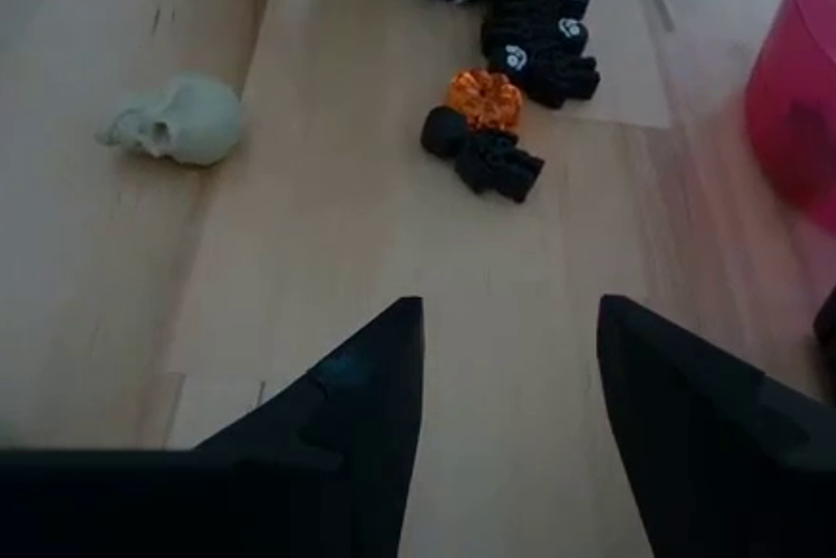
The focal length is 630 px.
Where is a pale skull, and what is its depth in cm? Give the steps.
Pixel: (177, 123)
Edge pixels: (125, 103), (237, 129)
Apparent size = √((237 - 125)² + (129 - 103)²) = 115 px
Real size ≈ 2.8 cm
Depth = focal length × real size / apparent size = 630 × 2.8 / 115 = 15.3 cm
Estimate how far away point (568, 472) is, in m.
0.134
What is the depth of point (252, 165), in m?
0.167
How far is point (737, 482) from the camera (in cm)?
6.3
